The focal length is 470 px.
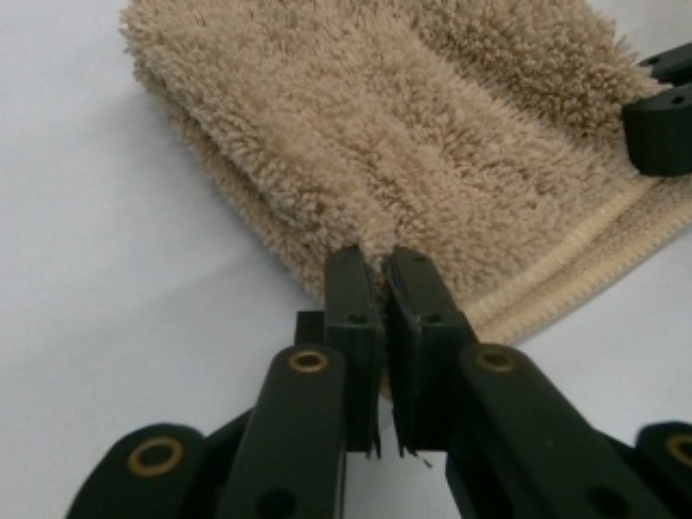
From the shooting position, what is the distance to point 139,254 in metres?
0.121

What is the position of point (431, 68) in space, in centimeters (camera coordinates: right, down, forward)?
(2.3, -5.2, 12.8)

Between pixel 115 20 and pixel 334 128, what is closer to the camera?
pixel 334 128

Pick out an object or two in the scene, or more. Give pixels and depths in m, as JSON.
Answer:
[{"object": "folded tan towel", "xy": [409, 120], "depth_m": 0.121}]

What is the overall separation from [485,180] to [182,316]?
0.271 ft

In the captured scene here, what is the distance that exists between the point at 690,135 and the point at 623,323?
57mm

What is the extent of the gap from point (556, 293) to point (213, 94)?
92 mm

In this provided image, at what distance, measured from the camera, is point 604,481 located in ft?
0.159

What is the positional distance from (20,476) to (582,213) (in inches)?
5.64

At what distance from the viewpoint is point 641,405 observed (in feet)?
0.429

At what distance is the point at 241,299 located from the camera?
0.398ft

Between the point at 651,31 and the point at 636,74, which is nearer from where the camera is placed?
the point at 636,74

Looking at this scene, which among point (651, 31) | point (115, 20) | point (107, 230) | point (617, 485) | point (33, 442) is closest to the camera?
point (617, 485)

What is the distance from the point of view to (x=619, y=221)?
4.87 inches

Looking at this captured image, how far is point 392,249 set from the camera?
0.319ft

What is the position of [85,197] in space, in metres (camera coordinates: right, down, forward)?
(-0.071, -0.017, 0.124)

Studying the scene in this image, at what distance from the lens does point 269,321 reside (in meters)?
0.121

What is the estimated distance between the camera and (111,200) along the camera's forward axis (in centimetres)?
12.5
